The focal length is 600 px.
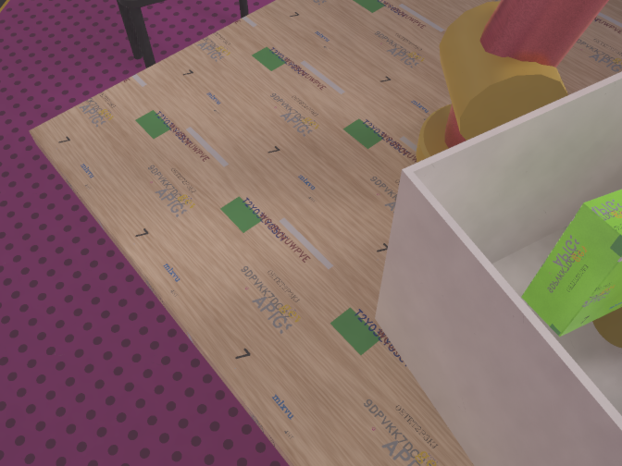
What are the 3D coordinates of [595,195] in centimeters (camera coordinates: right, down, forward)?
(28.2, -3.7, 61.1)

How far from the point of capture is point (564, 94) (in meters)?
0.547

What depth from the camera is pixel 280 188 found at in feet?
2.212

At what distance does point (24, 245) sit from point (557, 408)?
1.486 m

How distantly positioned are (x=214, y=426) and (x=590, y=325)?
0.902 m

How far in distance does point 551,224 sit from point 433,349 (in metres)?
0.217

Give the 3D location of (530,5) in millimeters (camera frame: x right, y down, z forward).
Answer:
(180, -188, 504)

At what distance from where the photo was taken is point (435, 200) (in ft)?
1.265

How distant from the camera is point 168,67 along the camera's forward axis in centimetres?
79.2

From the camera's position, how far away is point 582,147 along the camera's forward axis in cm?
50.6

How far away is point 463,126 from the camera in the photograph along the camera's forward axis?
57.2cm

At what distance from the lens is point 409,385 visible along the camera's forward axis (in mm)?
545

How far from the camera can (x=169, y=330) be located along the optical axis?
4.590 ft

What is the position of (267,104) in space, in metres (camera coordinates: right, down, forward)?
(-0.054, -0.160, 0.750)

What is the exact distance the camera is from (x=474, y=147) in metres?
0.416

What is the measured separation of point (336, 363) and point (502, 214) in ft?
0.654

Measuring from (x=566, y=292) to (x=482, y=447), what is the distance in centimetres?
14.9

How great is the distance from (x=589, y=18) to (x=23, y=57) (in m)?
1.927
